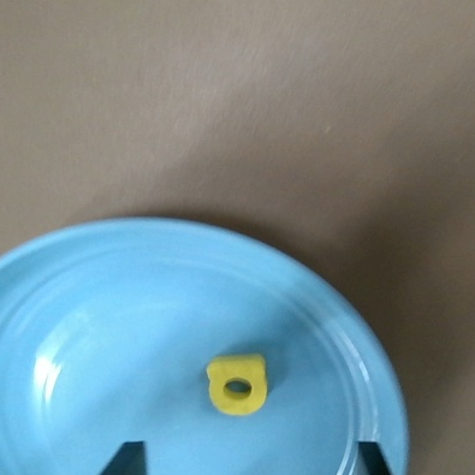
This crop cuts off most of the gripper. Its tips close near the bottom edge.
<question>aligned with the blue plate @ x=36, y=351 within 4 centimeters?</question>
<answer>No</answer>
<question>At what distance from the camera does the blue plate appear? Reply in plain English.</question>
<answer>The z-distance from the camera to the blue plate is 19.3 centimeters.</answer>
